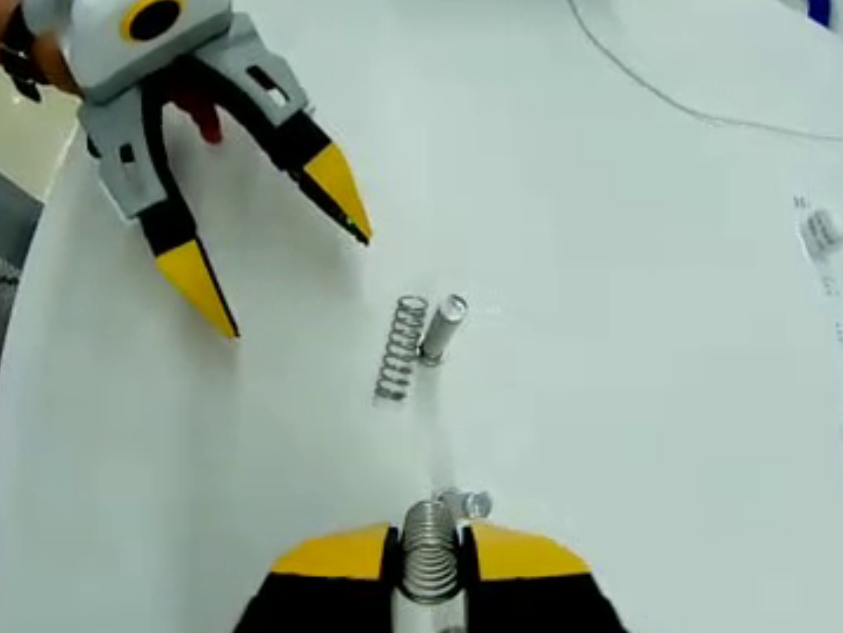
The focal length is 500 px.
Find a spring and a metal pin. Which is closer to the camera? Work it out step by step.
Spring: at (392, 382), depth ≈ 23.9 cm
Metal pin: at (450, 311), depth ≈ 19.8 cm
Depths: 19.8 < 23.9
Closer: metal pin
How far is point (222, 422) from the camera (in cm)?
21.8
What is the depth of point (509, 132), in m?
0.32
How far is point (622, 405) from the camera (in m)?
0.25
